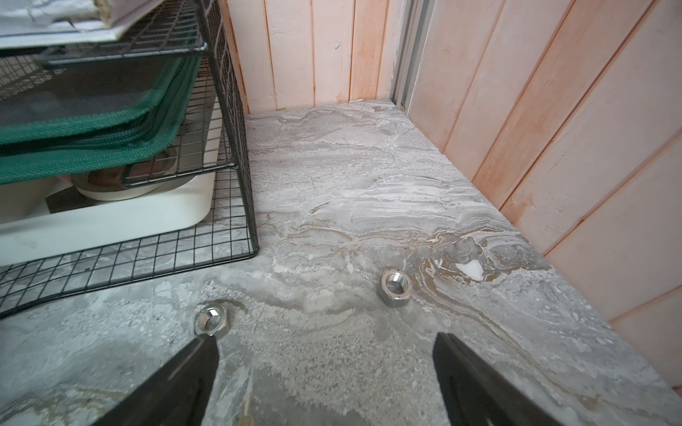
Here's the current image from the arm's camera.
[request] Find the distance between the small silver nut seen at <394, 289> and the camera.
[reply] Approximately 0.190 meters.
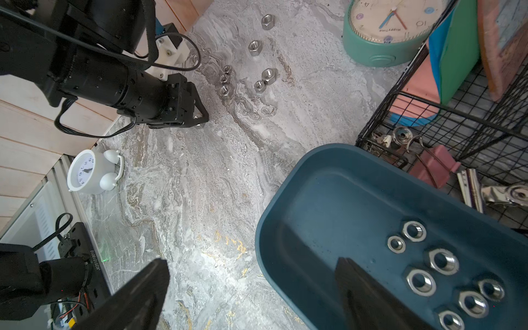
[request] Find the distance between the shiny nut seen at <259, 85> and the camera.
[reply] Approximately 0.342 meters.
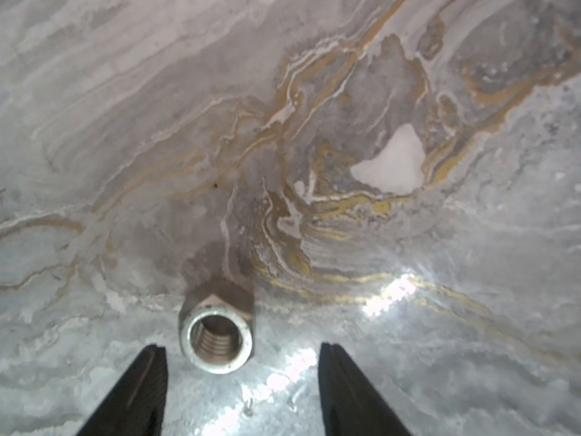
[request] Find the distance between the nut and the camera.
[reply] Approximately 0.102 meters.
